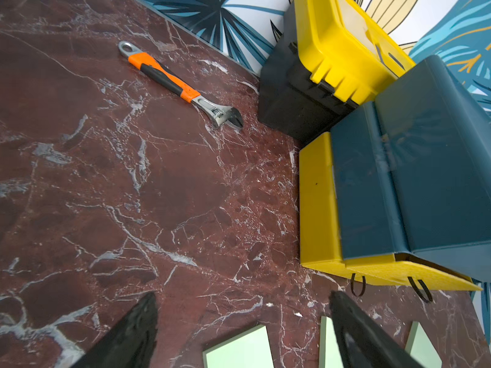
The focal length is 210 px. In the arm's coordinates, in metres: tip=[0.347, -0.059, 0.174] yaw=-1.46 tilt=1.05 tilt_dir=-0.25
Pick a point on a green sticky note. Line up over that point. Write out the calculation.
Green sticky note: at (243, 351)
Spot straight below the gripper: (163, 299)
Error right in the picture ≈ 0.091 m
Error up in the picture ≈ -0.048 m
Picture right, in the arm's axes = (cos(yaw), sin(yaw)) = (cos(-1.46), sin(-1.46)) = (0.111, -0.994)
Picture up, in the arm's axes = (-sin(yaw), cos(yaw)) = (0.994, 0.111)
Move = error right * picture right + error up * picture up = 0.091 * (0.111, -0.994) + (-0.048) * (0.994, 0.111) = (-0.038, -0.096) m
New position = tip + move = (0.347, -0.059) + (-0.038, -0.096) = (0.309, -0.155) m
Length of the move = sqrt((-0.038)^2 + (-0.096)^2) = 0.103 m
Lined up already (within 0.02 m)? 0.103 >= 0.02, so no
